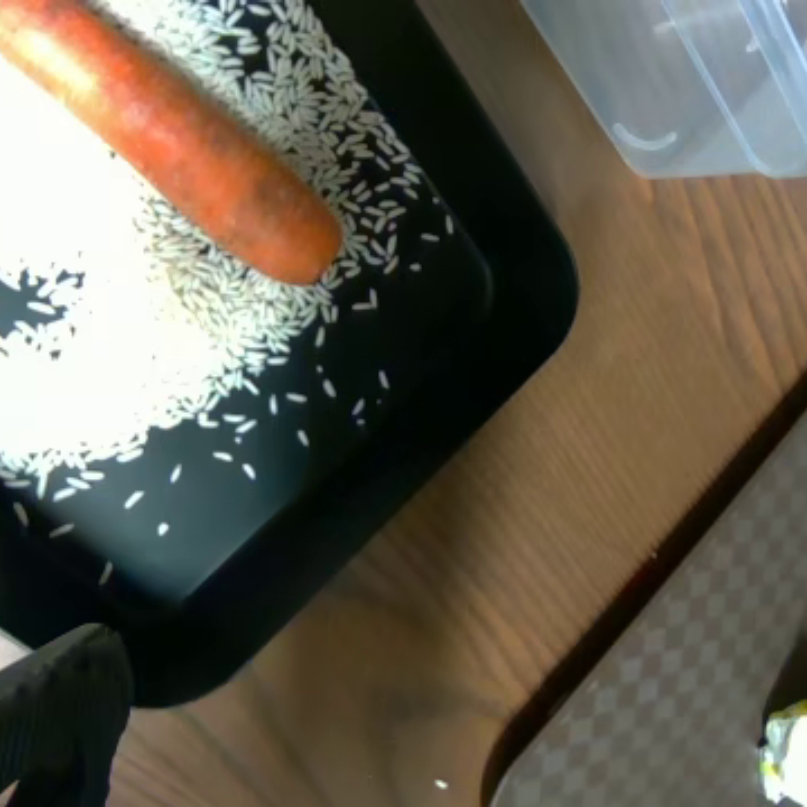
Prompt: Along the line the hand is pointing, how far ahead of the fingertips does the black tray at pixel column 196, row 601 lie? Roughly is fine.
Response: Still 4 in.

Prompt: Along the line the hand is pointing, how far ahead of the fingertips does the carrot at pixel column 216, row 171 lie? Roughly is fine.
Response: Still 5 in.

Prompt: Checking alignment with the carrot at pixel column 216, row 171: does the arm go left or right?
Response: I'd say left.

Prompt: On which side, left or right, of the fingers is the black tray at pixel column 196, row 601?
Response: Left, as far as I can tell.

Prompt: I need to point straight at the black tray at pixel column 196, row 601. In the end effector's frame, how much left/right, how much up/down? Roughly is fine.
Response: Move the gripper 3 in to the left and 3 in down.

